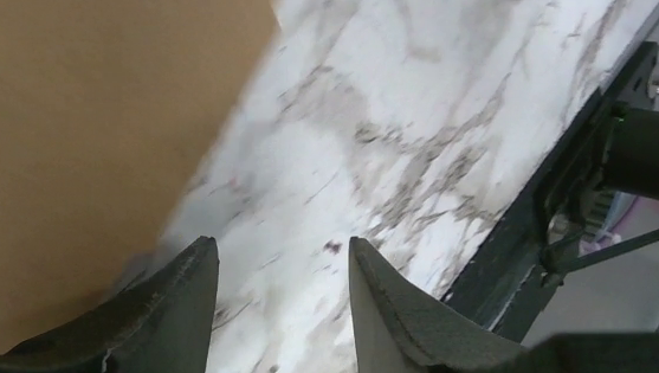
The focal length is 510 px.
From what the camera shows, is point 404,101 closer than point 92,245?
No

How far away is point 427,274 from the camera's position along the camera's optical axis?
0.268m

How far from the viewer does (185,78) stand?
0.142 m

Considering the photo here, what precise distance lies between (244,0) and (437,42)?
0.103 m

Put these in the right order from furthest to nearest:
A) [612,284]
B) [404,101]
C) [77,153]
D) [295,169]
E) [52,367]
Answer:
1. [612,284]
2. [404,101]
3. [295,169]
4. [77,153]
5. [52,367]

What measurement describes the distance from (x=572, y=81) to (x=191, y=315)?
1.017 ft

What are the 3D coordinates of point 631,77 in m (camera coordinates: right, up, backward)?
(0.230, 0.083, -0.398)

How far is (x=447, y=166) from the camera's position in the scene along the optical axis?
0.839 ft

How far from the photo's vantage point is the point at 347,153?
20.0 centimetres

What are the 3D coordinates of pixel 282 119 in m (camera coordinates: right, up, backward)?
(-0.016, 0.023, -0.172)

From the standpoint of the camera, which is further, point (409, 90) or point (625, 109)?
point (625, 109)

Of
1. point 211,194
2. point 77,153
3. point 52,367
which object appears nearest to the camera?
point 52,367

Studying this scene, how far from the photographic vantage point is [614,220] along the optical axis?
1.571 ft

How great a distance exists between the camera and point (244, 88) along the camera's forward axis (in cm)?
15.8

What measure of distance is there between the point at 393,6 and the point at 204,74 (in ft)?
0.287

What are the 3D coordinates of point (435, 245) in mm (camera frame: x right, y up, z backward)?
(54, -30, -266)

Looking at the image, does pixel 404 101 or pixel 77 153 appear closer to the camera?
pixel 77 153

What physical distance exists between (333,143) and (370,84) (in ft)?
0.094

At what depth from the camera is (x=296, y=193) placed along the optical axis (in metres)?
0.186

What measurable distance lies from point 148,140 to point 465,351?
10.3cm

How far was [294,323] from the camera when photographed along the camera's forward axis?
20.3 centimetres

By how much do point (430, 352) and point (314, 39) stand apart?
0.421ft

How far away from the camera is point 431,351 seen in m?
0.070
